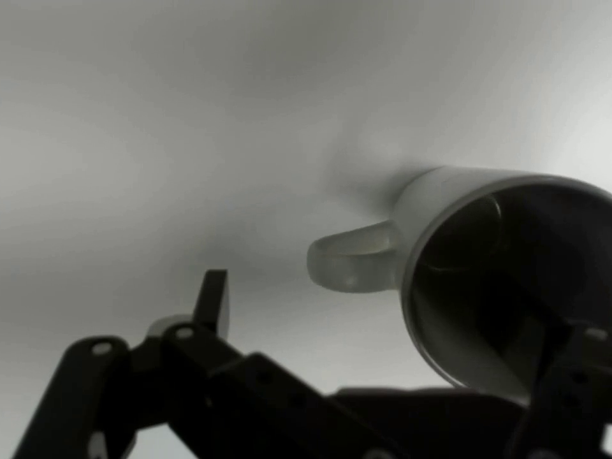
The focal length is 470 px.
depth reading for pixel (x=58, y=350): 33.8 centimetres.
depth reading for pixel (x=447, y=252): 29.3 centimetres.
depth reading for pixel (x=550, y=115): 27.7 centimetres.
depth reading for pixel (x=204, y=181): 29.9 centimetres.
